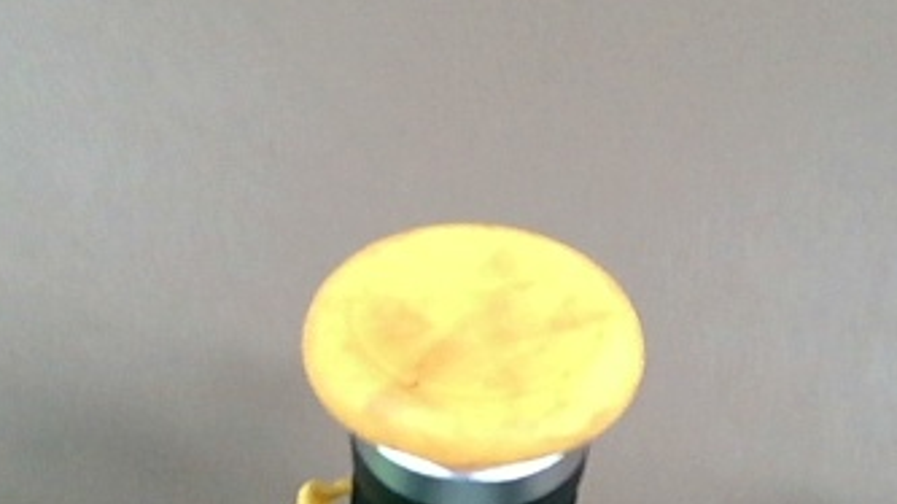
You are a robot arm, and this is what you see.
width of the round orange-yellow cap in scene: 37mm
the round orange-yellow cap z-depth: 114mm
